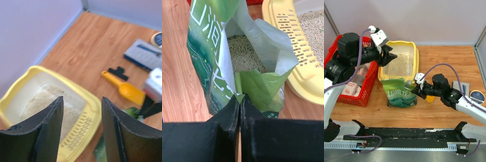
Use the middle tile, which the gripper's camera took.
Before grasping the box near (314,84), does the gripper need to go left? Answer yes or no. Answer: no
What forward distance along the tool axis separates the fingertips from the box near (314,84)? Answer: 6.8 cm.
